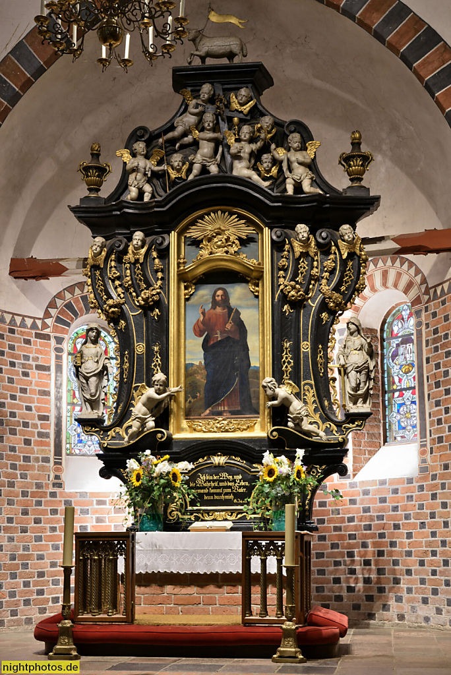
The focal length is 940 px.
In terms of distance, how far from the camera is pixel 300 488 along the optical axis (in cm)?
938

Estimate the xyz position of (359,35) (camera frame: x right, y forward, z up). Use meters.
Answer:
(1.69, 11.78, 3.80)

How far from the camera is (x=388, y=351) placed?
1295 centimetres

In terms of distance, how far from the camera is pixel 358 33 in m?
11.8

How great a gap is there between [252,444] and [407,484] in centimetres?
260

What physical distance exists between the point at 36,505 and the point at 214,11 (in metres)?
6.95

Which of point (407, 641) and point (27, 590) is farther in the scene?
point (27, 590)

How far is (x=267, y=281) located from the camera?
1062 centimetres

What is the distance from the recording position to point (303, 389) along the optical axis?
10391 millimetres

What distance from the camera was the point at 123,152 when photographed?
435 inches

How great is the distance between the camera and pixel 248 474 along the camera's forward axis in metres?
10.2

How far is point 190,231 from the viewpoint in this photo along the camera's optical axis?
35.8 feet

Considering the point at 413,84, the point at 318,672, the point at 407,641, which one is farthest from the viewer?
the point at 413,84

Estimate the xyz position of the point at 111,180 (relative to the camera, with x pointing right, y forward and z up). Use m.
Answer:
(-1.65, 13.60, 2.28)

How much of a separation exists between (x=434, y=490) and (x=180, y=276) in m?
4.02

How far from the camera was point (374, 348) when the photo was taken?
42.6 ft

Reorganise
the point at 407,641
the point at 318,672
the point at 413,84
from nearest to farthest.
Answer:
the point at 318,672
the point at 407,641
the point at 413,84

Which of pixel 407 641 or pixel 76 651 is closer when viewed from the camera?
pixel 76 651

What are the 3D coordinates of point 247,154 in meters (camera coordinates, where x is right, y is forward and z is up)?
(0.25, 10.79, 2.11)

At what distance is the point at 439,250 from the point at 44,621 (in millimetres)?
6049

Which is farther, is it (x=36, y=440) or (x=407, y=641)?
(x=36, y=440)

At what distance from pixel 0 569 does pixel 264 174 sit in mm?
5764

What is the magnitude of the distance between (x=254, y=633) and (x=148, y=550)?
1.41 meters
